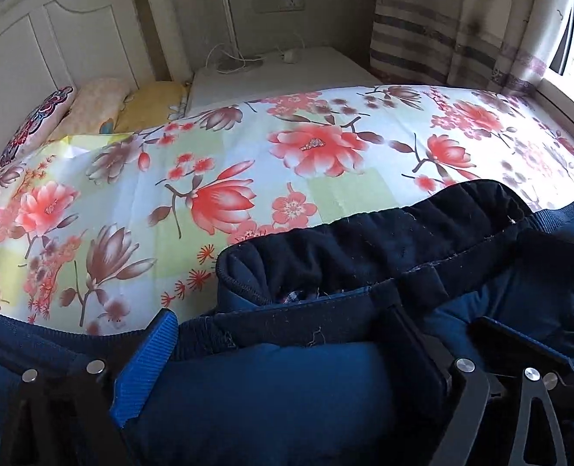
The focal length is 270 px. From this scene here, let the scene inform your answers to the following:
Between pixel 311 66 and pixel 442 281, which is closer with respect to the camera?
pixel 442 281

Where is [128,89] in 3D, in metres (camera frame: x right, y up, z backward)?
(-0.542, 0.501, -0.709)

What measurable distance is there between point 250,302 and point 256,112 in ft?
0.717

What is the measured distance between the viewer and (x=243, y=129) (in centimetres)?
24.3

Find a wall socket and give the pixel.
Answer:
(278, 0)

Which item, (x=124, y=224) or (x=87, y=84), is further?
(x=87, y=84)

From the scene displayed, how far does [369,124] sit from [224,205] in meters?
0.157

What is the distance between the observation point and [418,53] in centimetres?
56.5

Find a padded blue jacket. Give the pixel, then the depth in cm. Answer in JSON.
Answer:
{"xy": [271, 412], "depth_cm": 7.2}

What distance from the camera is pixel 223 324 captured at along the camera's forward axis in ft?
0.331

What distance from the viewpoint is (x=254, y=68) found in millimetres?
709

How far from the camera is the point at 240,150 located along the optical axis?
8.79 inches

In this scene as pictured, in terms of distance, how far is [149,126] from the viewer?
585 millimetres

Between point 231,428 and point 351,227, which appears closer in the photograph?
point 231,428

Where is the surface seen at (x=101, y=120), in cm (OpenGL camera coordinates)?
(-50.7, 31.6, -55.6)

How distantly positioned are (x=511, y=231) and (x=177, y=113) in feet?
2.350

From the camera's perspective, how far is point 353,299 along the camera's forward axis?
0.108 meters

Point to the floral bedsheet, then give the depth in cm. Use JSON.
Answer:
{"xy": [236, 161], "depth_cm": 21.5}

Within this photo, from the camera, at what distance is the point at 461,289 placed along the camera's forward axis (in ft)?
0.371

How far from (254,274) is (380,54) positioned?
0.797 metres
